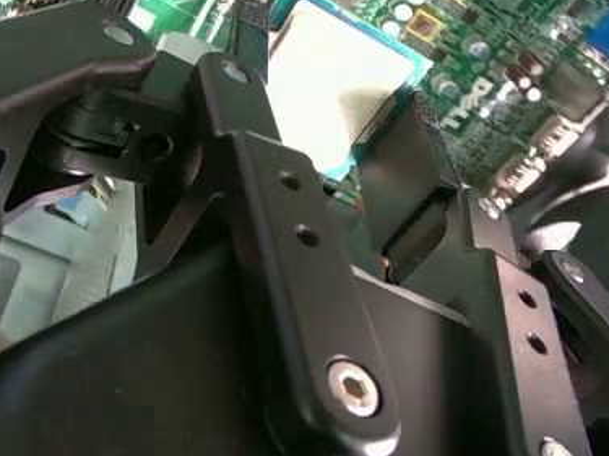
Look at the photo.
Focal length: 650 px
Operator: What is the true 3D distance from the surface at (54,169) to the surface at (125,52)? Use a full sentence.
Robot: Going straight from the surface at (54,169) to the surface at (125,52) covers 2.2 cm.
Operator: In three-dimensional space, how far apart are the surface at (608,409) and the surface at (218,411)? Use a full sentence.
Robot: The distance separating the surface at (608,409) and the surface at (218,411) is roughly 7.9 cm.
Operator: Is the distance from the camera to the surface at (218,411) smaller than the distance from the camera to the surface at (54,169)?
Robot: yes
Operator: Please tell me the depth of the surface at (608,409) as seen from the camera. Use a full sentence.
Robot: Looking through the camera, the surface at (608,409) is about 11.4 cm away.
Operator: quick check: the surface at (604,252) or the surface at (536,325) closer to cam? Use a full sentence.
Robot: Between the surface at (604,252) and the surface at (536,325), the one that comes first in depth is the surface at (536,325).
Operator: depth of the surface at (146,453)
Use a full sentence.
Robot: As far as I can tell, the surface at (146,453) is 5.9 cm from the camera.
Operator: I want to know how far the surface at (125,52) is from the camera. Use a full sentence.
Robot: The camera's distance to the surface at (125,52) comes out to 10.3 cm.
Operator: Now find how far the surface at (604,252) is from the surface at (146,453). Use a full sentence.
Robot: The surface at (146,453) and the surface at (604,252) are 16.9 cm apart.
